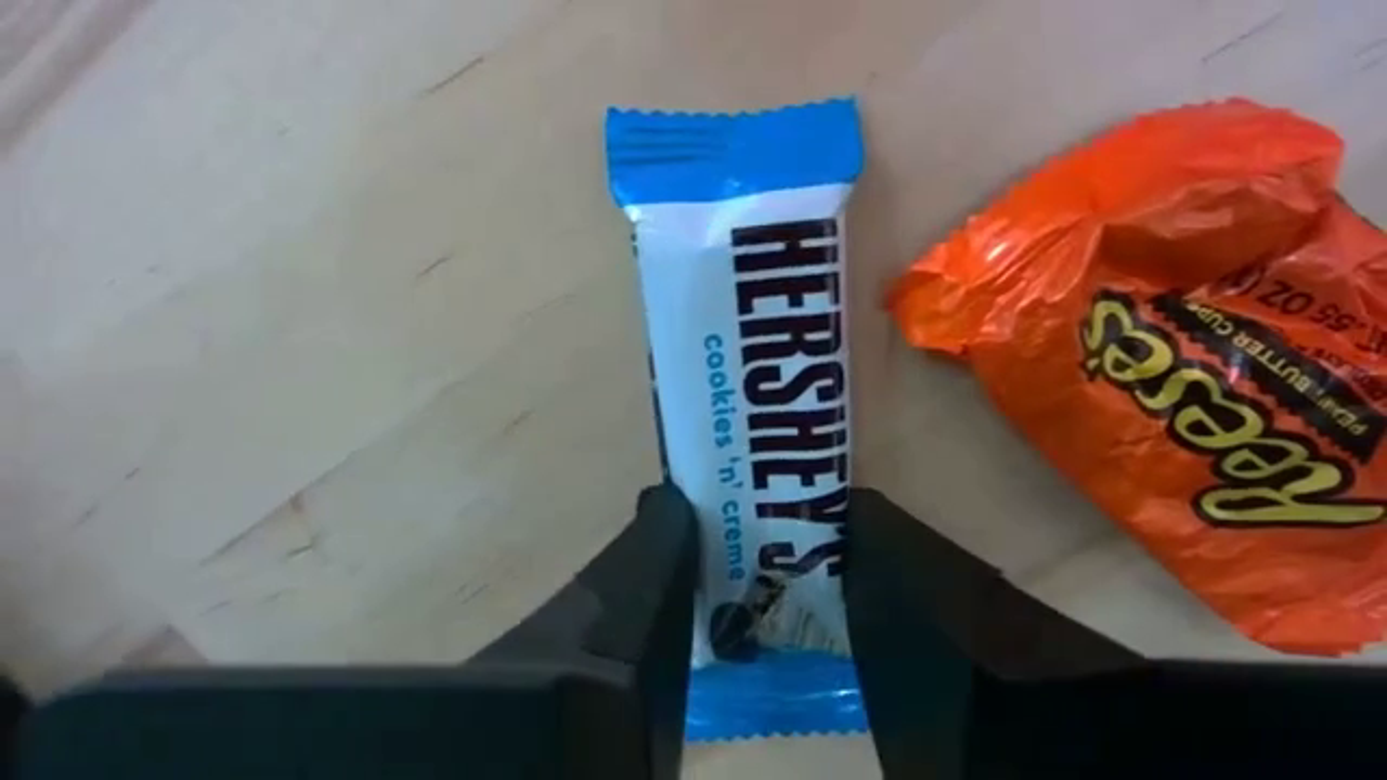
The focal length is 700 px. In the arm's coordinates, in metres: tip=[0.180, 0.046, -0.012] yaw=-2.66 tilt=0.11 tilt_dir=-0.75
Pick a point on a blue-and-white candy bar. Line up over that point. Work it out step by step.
Blue-and-white candy bar: pixel (748, 369)
Going straight down, the gripper lands at: (764, 518)
Offset right in the image ≈ -0.003 m
Offset up in the image ≈ 0.027 m
Image right, in the arm's axes = (cos(yaw), sin(yaw)) = (cos(-2.66), sin(-2.66)) = (-0.886, -0.463)
Image up, in the arm's axes = (-sin(yaw), cos(yaw)) = (0.463, -0.886)
Move = offset right × image right + offset up × image up = -0.003 × (-0.886, -0.463) + 0.027 × (0.463, -0.886) = (0.015, -0.023) m
Target = tip + move = (0.180, 0.046) + (0.015, -0.023) = (0.195, 0.023) m
Length of the move = √(0.015² + (-0.023)²) = 0.027 m
Lined up to begin with (within 0.02 m)? 0.027 ≥ 0.02, so no
